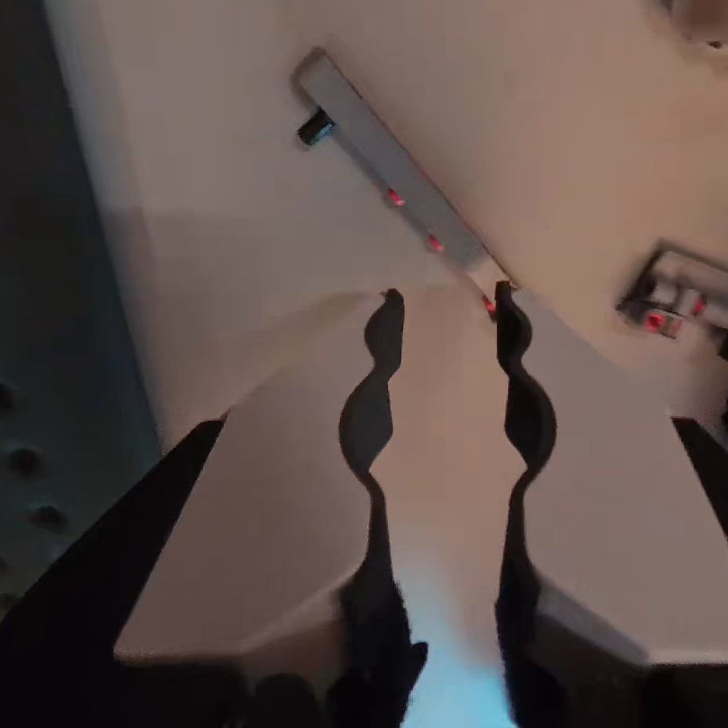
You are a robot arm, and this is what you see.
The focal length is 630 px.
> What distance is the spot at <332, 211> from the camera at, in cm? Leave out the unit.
16.1
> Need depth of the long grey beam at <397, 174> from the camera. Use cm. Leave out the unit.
14.7
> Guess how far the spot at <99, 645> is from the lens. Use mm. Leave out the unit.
68
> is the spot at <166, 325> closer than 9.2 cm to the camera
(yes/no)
No.
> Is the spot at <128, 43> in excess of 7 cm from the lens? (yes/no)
Yes.
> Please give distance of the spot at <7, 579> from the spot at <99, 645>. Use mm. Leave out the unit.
166
